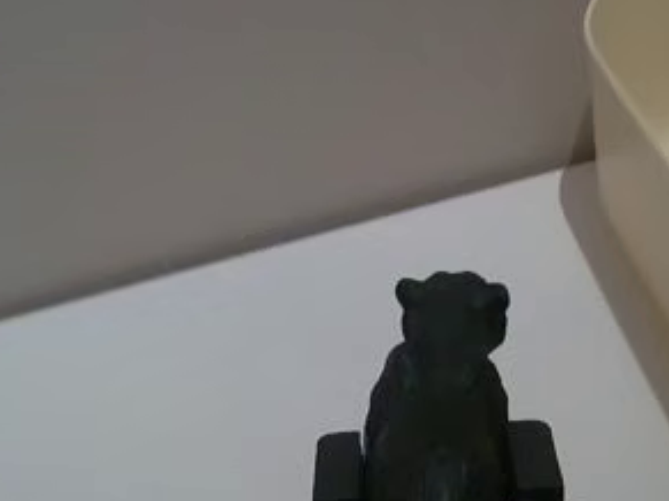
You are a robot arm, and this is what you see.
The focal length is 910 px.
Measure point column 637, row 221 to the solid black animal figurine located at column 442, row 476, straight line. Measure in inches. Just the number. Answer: 6.4
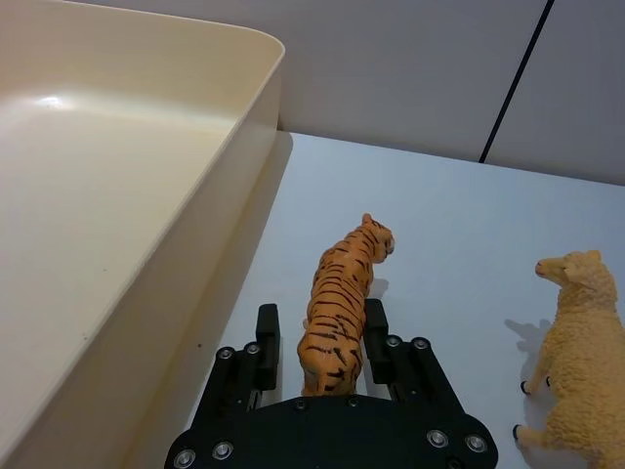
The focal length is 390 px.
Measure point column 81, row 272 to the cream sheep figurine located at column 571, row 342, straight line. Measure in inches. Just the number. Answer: 9.8
